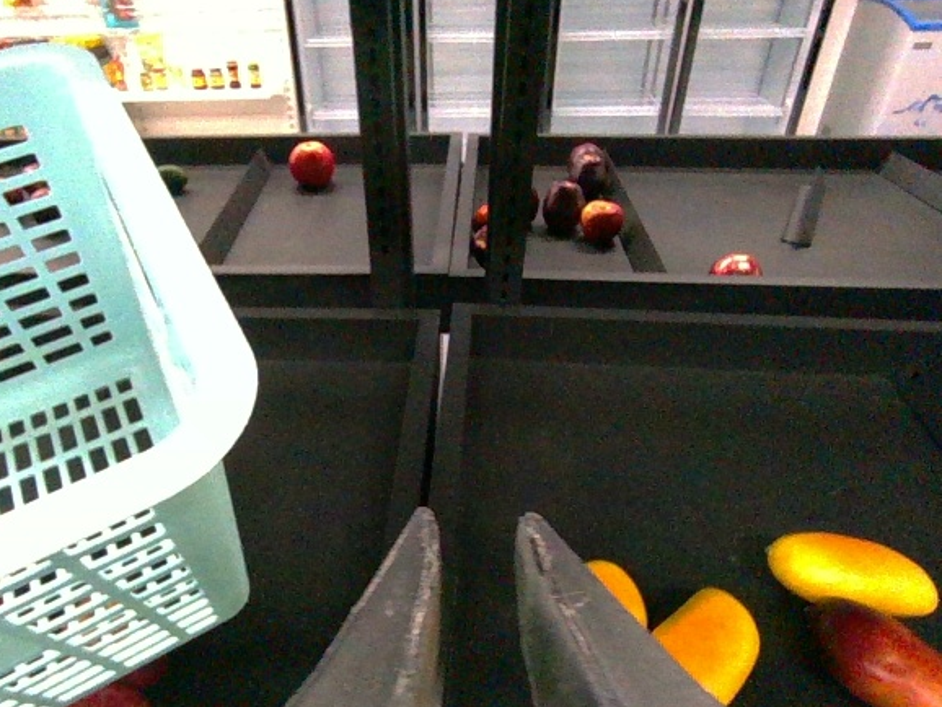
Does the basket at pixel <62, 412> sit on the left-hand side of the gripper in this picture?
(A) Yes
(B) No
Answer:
A
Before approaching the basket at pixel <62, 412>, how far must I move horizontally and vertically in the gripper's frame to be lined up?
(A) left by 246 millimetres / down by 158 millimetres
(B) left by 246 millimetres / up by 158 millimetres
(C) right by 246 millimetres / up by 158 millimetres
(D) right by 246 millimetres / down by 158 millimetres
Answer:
A
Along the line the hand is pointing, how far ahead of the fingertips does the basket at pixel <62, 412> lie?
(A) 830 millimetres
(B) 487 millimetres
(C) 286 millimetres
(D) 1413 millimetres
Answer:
C
